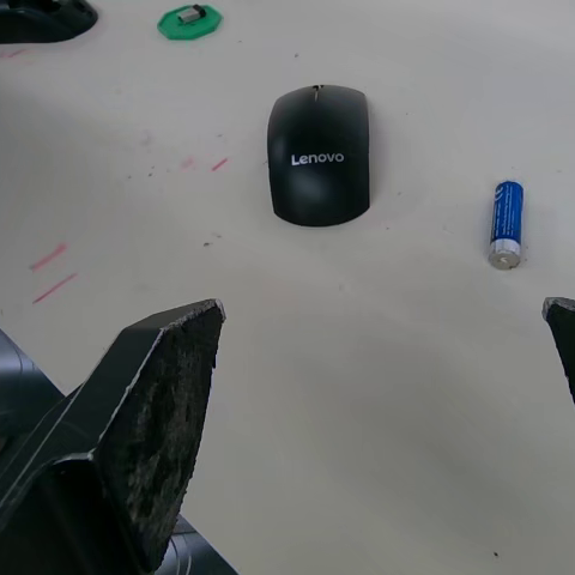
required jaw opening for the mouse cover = 5.2 centimetres
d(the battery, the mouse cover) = 9.3 centimetres
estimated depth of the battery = 22.0 centimetres
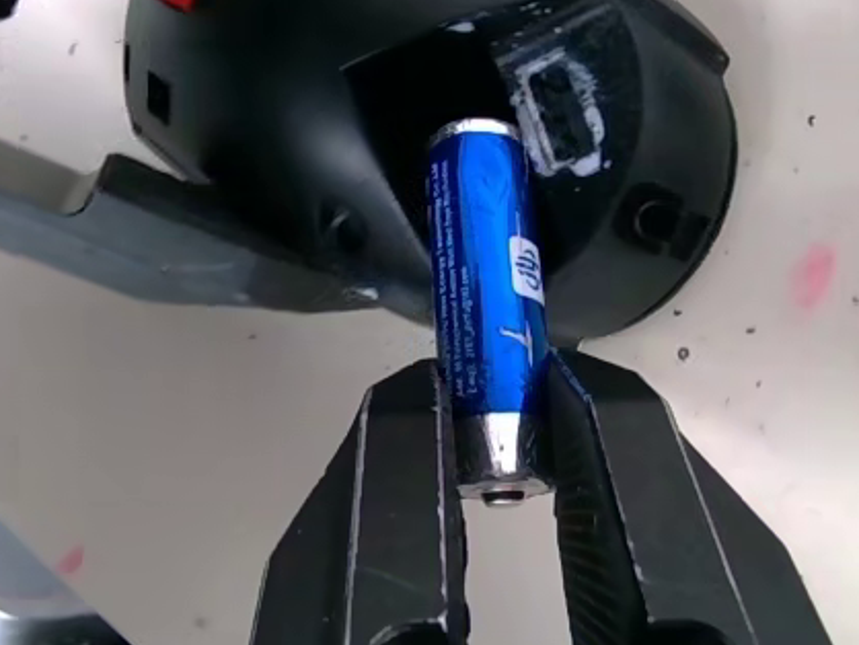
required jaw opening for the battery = 1.3 centimetres
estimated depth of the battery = 9.6 centimetres
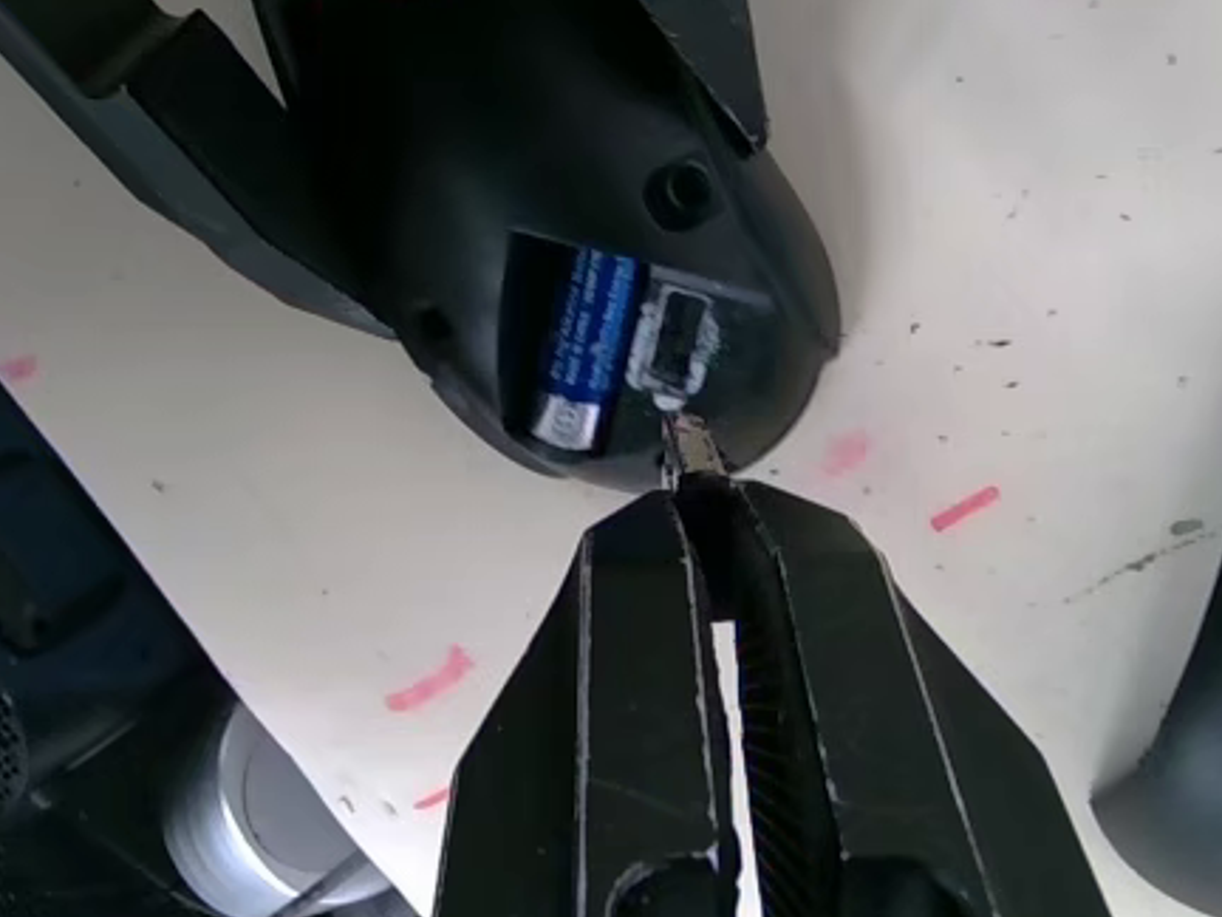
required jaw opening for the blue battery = 1.1 centimetres
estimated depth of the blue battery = 15.3 centimetres
